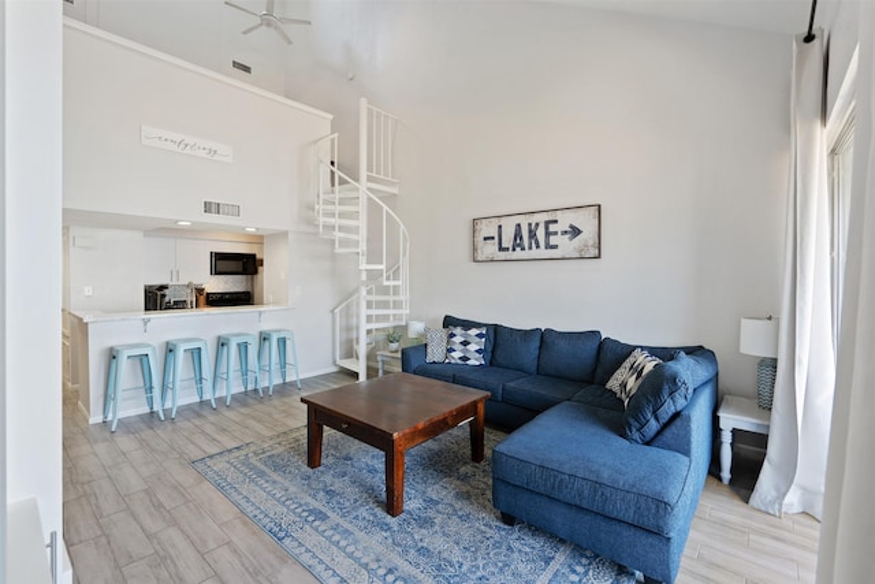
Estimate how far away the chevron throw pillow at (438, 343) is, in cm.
438.3
